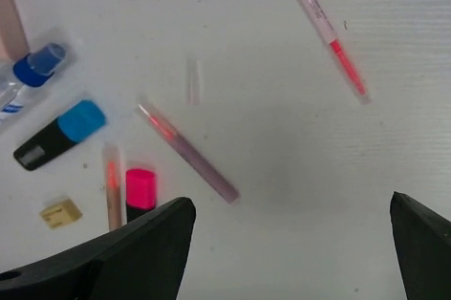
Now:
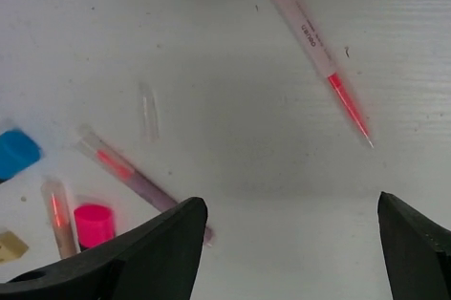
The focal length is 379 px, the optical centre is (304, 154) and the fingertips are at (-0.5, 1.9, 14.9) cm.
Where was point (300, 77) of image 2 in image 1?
[309, 45]
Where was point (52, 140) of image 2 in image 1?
[115, 109]
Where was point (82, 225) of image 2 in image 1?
[130, 188]
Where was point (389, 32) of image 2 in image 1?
[376, 8]
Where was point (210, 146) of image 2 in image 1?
[239, 110]
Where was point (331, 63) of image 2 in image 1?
[332, 32]
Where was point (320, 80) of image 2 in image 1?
[325, 47]
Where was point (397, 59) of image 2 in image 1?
[384, 30]
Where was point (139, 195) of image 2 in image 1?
[179, 155]
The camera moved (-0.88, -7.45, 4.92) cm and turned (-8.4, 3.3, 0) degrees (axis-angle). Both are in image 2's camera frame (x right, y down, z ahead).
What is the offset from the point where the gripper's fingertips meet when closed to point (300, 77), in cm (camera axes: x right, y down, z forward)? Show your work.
In image 1: (309, 45)
Lens distortion: small
Without the rotation = (309, 45) rotated by (8.4, -3.3, 0) degrees = (287, -18)
Shift in y = -18 - 77 = -95 px
Pixels from centre = -18 - 154 = -172 px
Depth = (focal length * move down - pixels from centre * move ahead) / shift = (379 * (-7.45) - (-172) * 4.92) / (-95) = (-2823.55 - (-846.24)) / (-95) = -1977.31 / (-95) = 20.8 cm
Right of the camera = (x - centre x) * depth / focal length = (300 - 304) * 20.8 / 379 = -0.2 cm
Down from the camera = (y - centre y) * depth / focal length = (77 - 154) * 20.8 / 379 = -4.2 cm
From the fingertips = (right, down, depth) - fingertips = (-0.2, -4.2, 20.8) - (-0.5, 1.9, 14.9) = (0.3, -6.1, 5.9) cm
Is that point where the fingertips would close? no
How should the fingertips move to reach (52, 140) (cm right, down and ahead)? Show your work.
In image 1: (115, 109)
Lens distortion: small
Without the rotation = (115, 109) rotated by (8.4, -3.3, 0) degrees = (81, 49)
Shift in y = 49 - 140 = -91 px
Pixels from centre = 49 - 154 = -105 px
Depth = (focal length * move down - pixels from centre * move ahead) / shift = (379 * (-7.45) - (-105) * 4.92) / (-91) = (-2823.55 - (-516.6)) / (-91) = -2306.95 / (-91) = 25.4 cm
Right of the camera ≈ -17.2 cm
Down from the camera ≈ -0.9 cm
From the fingertips = (right, down, depth) - fingertips = (-17.2, -0.9, 25.4) - (-0.5, 1.9, 14.9) = (-16.7, -2.8, 10.5) cm
Is that point where the fingertips would close? no
